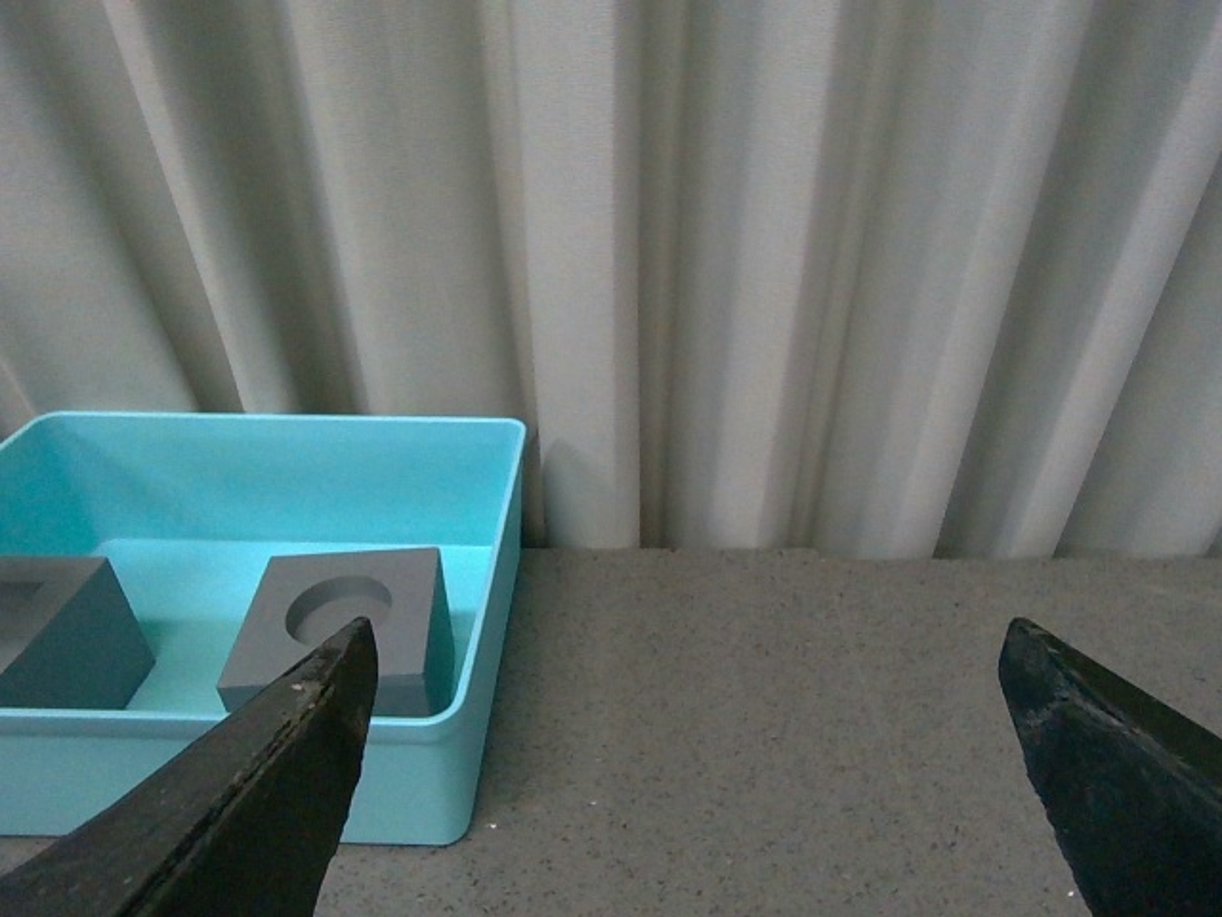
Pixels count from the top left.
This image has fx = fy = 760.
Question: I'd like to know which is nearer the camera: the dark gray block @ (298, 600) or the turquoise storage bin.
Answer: the dark gray block

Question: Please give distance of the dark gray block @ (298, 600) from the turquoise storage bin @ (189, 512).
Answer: approx. 0.214 m

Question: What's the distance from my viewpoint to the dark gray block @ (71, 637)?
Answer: approx. 0.380 m

